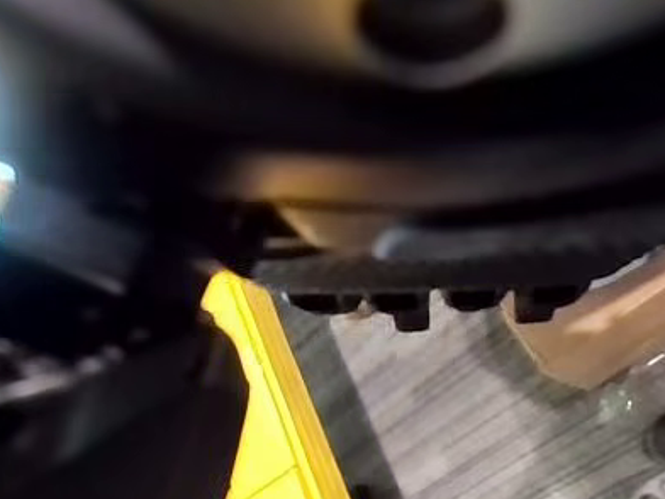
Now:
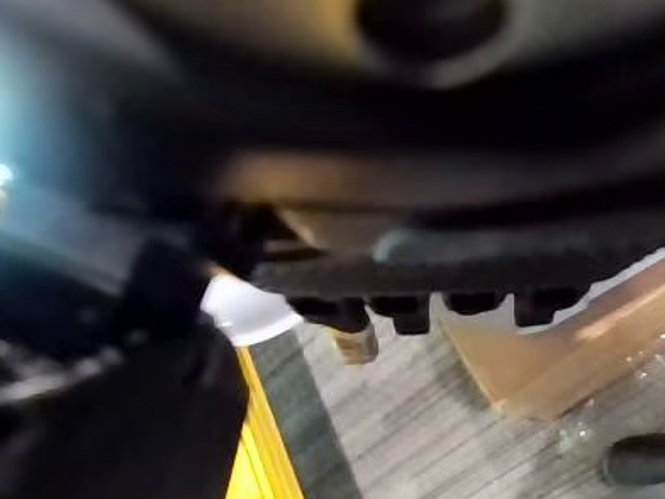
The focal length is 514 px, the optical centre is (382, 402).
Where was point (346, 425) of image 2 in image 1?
[374, 398]
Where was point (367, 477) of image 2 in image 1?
[396, 451]
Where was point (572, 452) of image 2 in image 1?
[613, 422]
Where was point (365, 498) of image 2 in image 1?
[394, 471]
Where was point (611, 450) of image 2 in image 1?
[656, 421]
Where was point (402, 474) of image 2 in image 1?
[433, 447]
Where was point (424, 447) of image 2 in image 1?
[457, 419]
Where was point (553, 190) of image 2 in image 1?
on the gripper
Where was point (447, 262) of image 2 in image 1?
on the gripper
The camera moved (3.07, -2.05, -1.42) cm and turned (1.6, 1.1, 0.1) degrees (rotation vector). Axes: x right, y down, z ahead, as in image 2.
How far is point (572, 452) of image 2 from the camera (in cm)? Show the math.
Match in image 1: (613, 422)
Lens distortion: small
Without the rotation = (613, 422) rotated by (-1.6, -1.1, -0.1) degrees = (602, 436)
Parallax in x = 602 - 572 = 30 px
Pixels from centre = 602 - 382 = 220 px
Depth = (focal length × move right - pixels from centre × move ahead) / parallax = (514 × 3.07 - 220 × (-1.42)) / 30 = (1577.98 - (-312.4)) / 30 = 1890.38 / 30 = 63.0 cm
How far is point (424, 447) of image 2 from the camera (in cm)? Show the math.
Match in image 1: (457, 419)
Lens distortion: small
Without the rotation = (457, 419) rotated by (-1.6, -1.1, -0.1) degrees = (447, 433)
Parallax in x = 447 - 424 = 23 px
Pixels from centre = 447 - 382 = 65 px
Depth = (focal length × move right - pixels from centre × move ahead) / parallax = (514 × 3.07 - 65 × (-1.42)) / 23 = (1577.98 - (-92.3)) / 23 = 1670.28 / 23 = 72.6 cm
